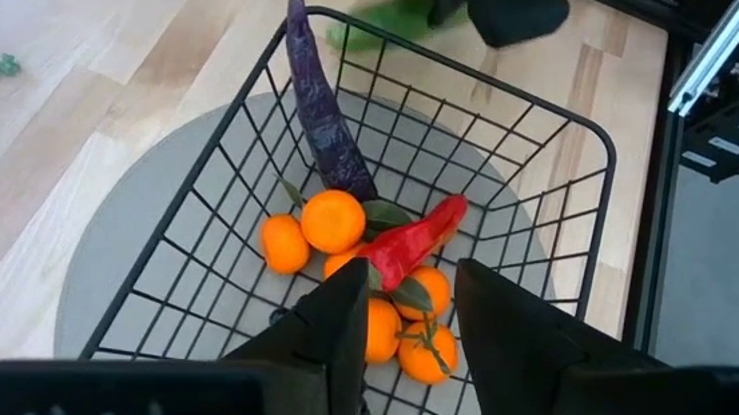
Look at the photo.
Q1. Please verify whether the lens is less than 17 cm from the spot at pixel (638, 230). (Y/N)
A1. N

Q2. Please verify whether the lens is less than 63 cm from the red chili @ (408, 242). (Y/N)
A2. Y

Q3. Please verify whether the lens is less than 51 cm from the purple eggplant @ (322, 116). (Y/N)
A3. Y

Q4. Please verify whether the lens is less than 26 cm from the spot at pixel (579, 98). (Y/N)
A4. N

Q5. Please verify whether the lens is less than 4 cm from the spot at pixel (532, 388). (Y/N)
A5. N

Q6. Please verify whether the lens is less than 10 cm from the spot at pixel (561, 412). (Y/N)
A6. Y

